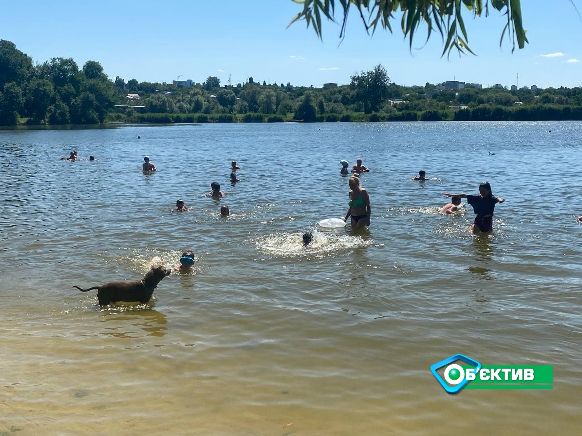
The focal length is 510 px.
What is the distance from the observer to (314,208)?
16484 mm

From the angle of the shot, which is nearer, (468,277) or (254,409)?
(254,409)

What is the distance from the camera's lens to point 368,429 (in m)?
4.79

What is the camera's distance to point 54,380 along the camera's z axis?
5695mm

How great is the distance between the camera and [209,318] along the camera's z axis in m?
7.65

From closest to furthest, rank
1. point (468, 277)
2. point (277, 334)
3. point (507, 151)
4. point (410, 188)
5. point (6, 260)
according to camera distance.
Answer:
point (277, 334), point (468, 277), point (6, 260), point (410, 188), point (507, 151)

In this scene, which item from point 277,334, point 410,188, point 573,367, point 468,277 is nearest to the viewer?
point 573,367

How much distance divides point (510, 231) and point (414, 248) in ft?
10.4

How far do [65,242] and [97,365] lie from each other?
7131 millimetres

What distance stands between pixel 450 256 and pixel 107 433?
7.95 m

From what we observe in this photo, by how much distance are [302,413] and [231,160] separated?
2931 centimetres

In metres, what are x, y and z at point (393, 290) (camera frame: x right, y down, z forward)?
(1.75, 1.24, 8.71)

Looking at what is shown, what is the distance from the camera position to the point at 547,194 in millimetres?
18797

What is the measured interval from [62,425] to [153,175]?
72.4 feet

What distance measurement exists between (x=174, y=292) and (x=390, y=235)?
592cm

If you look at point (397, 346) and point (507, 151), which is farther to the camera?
point (507, 151)

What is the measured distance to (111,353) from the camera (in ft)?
21.2

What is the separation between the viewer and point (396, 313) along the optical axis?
766 cm

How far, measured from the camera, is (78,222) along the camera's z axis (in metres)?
14.8

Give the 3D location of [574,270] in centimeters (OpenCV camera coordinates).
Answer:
(532, 98, 957)

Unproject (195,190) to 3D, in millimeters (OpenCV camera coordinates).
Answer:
(-3828, -1087, 20516)

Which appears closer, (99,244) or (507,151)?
(99,244)

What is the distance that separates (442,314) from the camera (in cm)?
758
